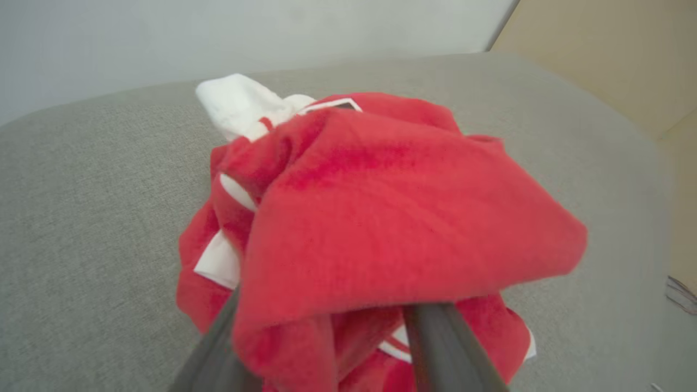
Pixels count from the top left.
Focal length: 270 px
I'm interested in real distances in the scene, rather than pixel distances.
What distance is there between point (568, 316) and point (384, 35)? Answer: approximately 58.8 centimetres
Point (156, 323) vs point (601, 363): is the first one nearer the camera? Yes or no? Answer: yes
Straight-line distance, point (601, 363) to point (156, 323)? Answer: approximately 28.3 centimetres
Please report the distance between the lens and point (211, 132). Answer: approximately 21.9 centimetres
